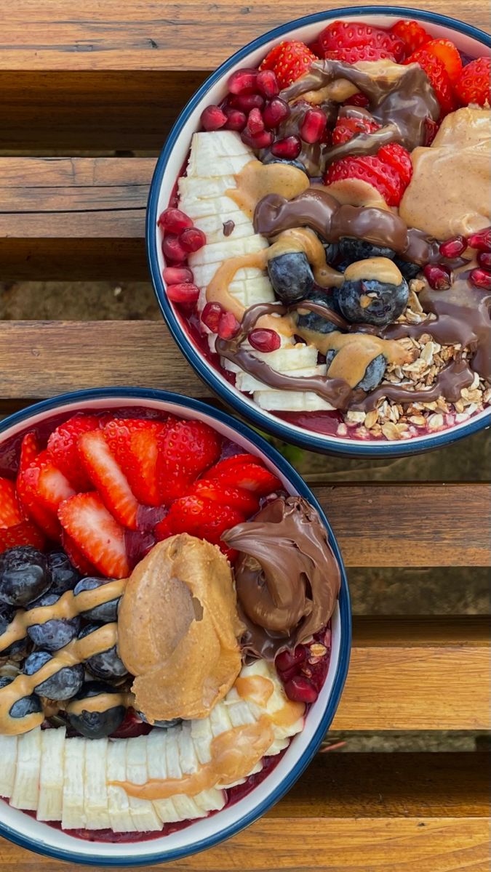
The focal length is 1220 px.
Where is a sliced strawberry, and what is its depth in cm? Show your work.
Position in the image: (108, 478)
Edge pixels: (86, 432), (134, 529)
Span in the image = sqrt((134 - 86)^2 + (529 - 432)^2) = 108 px
Physical span: about 3.6 cm
Depth = focal length * physical span / span in the image = 1220 * 3.6 / 108 = 40.7 cm
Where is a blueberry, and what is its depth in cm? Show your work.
Position in the image: (377, 304)
Edge pixels: (337, 301), (406, 301)
Span in the image = 406 - 337 = 69 px
Physical span: about 2.2 cm
Depth = focal length * physical span / span in the image = 1220 * 2.2 / 69 = 38.9 cm
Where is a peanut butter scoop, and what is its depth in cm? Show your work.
Position in the image: (181, 628)
Edge pixels: (177, 716), (185, 533)
Span in the image = sqrt((185 - 177)^2 + (716 - 533)^2) = 183 px
Physical span: about 5.7 cm
Depth = focal length * physical span / span in the image = 1220 * 5.7 / 183 = 38.0 cm
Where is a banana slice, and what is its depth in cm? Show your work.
Position in the image: (52, 774)
Edge pixels: (49, 820), (54, 729)
Span in the image = sqrt((54 - 49)^2 + (820 - 729)^2) = 91 px
Physical span: about 2.9 cm
Depth = focal length * physical span / span in the image = 1220 * 2.9 / 91 = 38.9 cm
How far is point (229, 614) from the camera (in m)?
0.387
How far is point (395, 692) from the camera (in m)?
0.449
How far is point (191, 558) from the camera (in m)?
0.378
